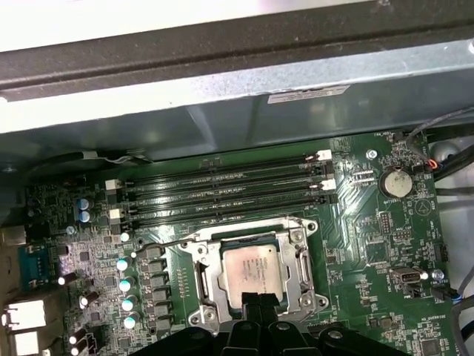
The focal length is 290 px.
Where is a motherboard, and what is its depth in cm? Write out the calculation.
Location: (323, 224)
Edges: (22, 280), (442, 241)
Size in the image = √((442 − 22)² + (280 − 241)²) = 422 px
Actual size ≈ 30.5 cm
Distance = focal length × actual size / size in the image = 290 × 30.5 / 422 = 21.0 cm
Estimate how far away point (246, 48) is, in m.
0.067
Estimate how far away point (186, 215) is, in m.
0.215
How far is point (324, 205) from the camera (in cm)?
21.6
